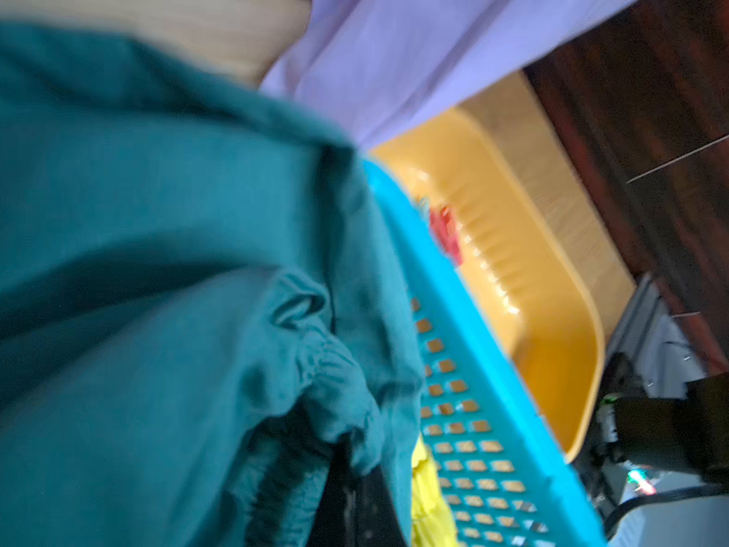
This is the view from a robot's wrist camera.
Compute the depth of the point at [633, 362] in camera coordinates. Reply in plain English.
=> Its depth is about 42.8 cm.
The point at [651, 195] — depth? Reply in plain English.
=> About 48.2 cm.
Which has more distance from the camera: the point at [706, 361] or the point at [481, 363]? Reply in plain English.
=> The point at [706, 361], it's more distant.
